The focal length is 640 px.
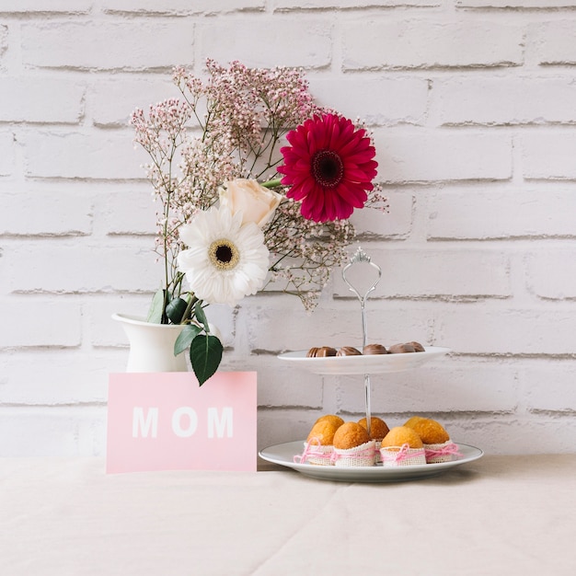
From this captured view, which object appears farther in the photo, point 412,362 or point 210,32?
point 210,32

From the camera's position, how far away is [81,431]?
3.86 feet

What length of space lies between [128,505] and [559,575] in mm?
504

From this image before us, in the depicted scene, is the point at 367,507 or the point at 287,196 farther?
the point at 287,196

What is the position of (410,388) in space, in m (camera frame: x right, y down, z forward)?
(0.23, 0.19, 1.17)

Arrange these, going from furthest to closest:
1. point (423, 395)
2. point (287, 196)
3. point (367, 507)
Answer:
point (423, 395) → point (287, 196) → point (367, 507)

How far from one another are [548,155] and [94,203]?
852mm

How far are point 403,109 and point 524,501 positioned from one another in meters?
0.72

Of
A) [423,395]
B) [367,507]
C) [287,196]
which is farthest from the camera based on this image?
[423,395]

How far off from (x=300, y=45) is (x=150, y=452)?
0.77 m

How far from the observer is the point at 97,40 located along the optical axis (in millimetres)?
1195

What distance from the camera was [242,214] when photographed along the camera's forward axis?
96 centimetres

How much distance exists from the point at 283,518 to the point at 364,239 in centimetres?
58

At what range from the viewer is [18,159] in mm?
1190

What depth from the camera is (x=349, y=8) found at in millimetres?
1197

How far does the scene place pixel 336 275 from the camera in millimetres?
1175

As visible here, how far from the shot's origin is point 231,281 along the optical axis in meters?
0.96

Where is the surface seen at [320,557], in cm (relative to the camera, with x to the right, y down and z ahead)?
(3, 26, 63)

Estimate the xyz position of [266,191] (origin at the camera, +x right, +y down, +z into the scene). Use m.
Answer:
(-0.03, -0.15, 0.97)

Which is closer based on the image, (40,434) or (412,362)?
(412,362)

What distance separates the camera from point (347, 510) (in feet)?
2.58

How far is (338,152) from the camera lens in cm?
100

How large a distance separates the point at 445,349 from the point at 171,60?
0.73m
